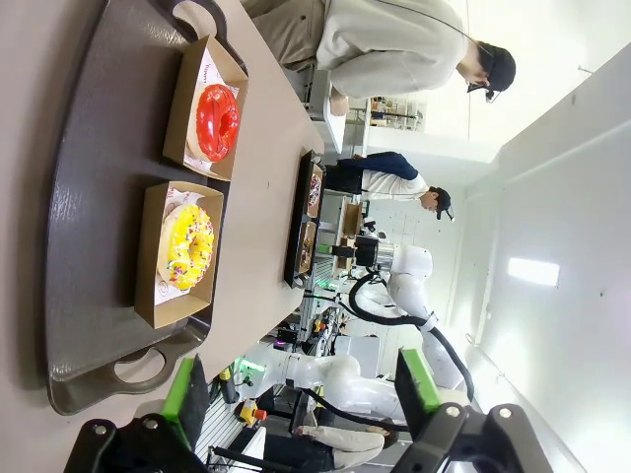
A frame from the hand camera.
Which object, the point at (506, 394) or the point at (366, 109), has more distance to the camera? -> the point at (366, 109)
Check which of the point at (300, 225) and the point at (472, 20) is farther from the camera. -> the point at (472, 20)
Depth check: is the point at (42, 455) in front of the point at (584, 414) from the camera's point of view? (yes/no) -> yes
